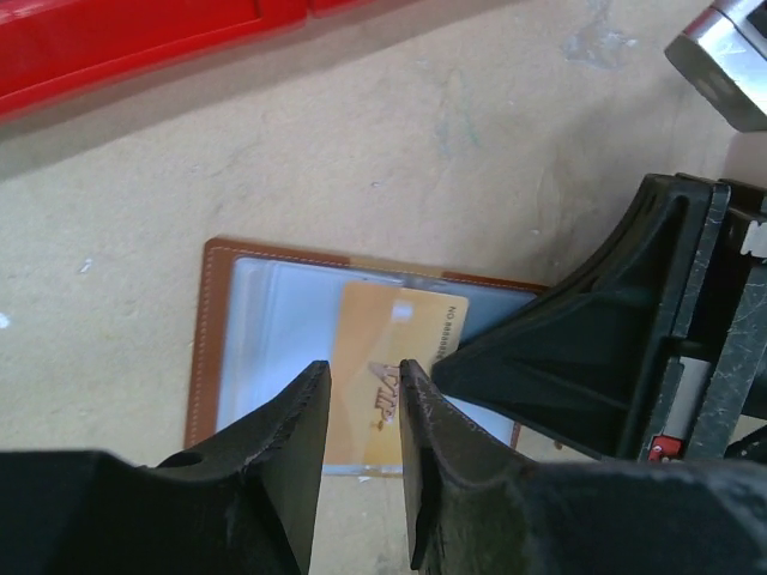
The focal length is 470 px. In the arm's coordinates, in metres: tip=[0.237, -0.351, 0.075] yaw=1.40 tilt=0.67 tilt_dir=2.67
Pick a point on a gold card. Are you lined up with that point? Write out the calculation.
Gold card: at (390, 324)
Going straight down, the gripper lands at: (341, 328)
Gap right in the image ≈ 0.020 m
Gap up in the image ≈ 0.001 m
Image right, in the arm's axes = (cos(yaw), sin(yaw)) = (cos(1.40), sin(1.40)) = (0.170, 0.985)
Image up, in the arm's axes = (-sin(yaw), cos(yaw)) = (-0.985, 0.170)
Move = gap right · image right + gap up · image up = 0.020 · (0.170, 0.985) + 0.001 · (-0.985, 0.170) = (0.002, 0.020) m
Goal = tip + move = (0.237, -0.351) + (0.002, 0.020) = (0.239, -0.331) m
Distance to move = √(0.002² + 0.020²) = 0.02010 m
Lined up (within 0.02 m)? 0.02010 ≥ 0.02, so no
